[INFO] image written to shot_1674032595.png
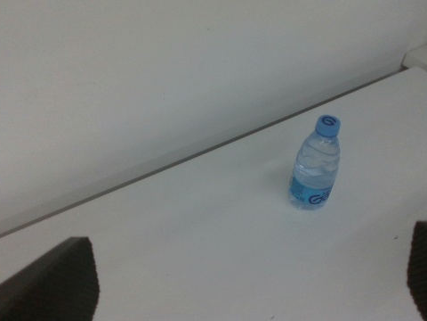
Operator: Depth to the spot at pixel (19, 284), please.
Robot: Around 88mm.
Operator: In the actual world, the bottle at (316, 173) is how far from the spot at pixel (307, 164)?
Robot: That's roughly 19mm.
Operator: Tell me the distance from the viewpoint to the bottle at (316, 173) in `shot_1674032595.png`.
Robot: Roughly 570mm from the viewpoint.
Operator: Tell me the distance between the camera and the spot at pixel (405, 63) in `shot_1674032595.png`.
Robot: That's 974mm.
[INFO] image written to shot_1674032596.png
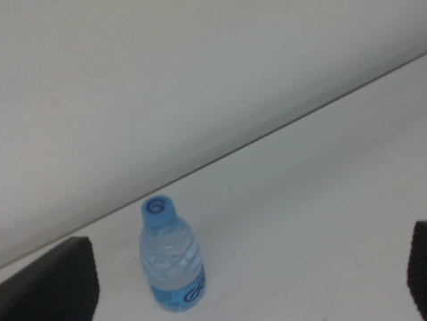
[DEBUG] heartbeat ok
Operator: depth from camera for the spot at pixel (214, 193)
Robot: 628mm.
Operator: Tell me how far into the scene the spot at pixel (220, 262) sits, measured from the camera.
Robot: The camera is 536mm from the spot at pixel (220, 262).
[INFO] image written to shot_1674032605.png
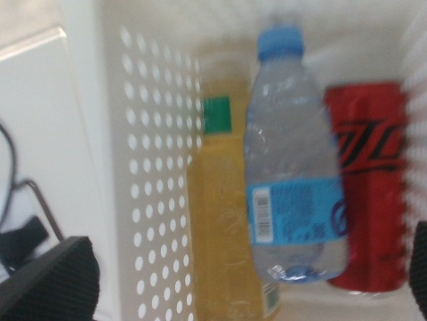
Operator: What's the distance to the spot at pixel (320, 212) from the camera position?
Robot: 227mm or so.
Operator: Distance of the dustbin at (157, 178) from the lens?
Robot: Maybe 274mm.
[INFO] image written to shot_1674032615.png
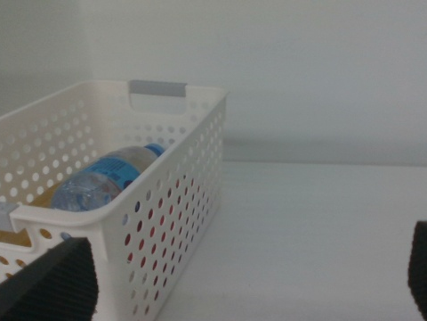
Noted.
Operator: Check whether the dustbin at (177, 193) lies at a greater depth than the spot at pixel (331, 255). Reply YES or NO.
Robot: NO
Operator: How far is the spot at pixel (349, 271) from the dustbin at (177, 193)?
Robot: About 189mm apart.
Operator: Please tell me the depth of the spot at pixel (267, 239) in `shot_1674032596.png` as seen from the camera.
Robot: Looks like 554mm.
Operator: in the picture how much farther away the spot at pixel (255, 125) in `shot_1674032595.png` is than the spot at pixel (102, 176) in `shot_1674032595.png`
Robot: by 127mm
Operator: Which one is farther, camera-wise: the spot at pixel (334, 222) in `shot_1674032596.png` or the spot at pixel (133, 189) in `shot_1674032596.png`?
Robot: It would be the spot at pixel (133, 189) in `shot_1674032596.png`.
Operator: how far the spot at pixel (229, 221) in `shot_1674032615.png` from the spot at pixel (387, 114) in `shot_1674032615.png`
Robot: Estimated: 299mm.
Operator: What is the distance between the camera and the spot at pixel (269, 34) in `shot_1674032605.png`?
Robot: 244mm.
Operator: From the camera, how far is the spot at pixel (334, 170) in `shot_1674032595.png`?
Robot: Approximately 568mm.
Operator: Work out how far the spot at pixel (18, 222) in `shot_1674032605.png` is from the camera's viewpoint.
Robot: It's about 463mm away.
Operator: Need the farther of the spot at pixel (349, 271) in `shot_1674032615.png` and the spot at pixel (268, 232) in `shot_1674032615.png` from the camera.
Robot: That would be the spot at pixel (268, 232) in `shot_1674032615.png`.
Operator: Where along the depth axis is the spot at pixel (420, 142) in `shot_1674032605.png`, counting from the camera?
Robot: It's about 243mm away.
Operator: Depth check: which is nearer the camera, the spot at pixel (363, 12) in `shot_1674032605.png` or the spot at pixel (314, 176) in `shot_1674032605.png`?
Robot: It looks like the spot at pixel (314, 176) in `shot_1674032605.png` is nearer.
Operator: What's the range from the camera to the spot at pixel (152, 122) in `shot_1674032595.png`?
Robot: Maybe 680mm.
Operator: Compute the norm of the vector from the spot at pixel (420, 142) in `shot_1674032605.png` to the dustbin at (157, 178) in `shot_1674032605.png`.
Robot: Estimated: 171mm.
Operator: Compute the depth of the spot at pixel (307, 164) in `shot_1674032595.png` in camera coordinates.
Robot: The spot at pixel (307, 164) in `shot_1674032595.png` sits about 573mm away.
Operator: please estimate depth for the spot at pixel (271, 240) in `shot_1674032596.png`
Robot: That's 552mm.
